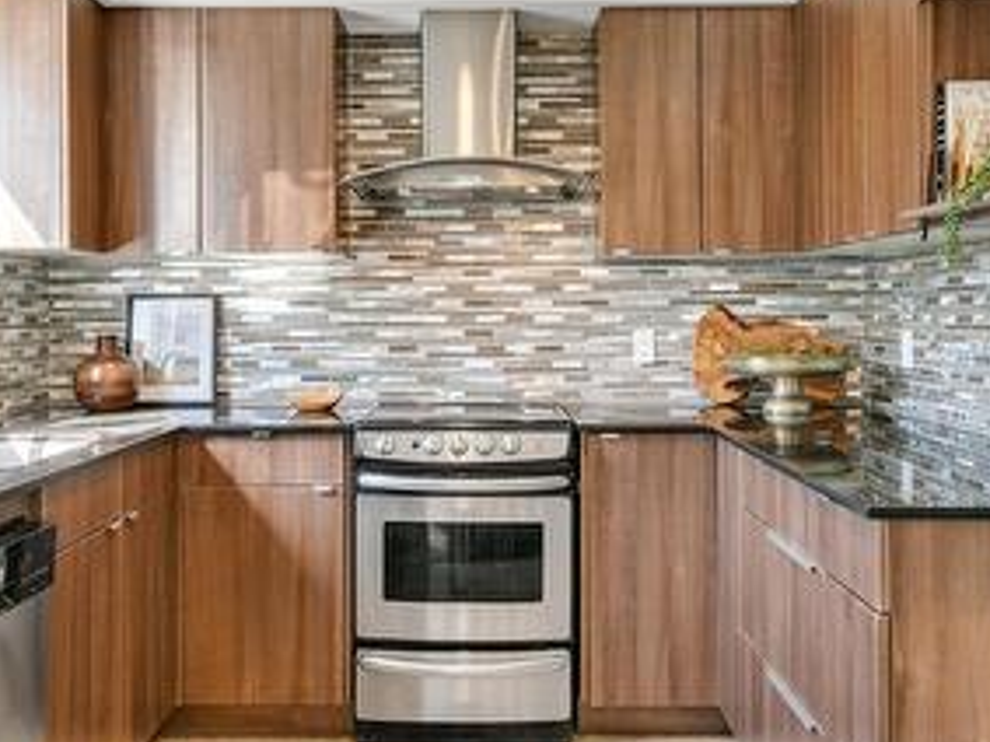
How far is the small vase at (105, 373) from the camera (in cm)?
344.3
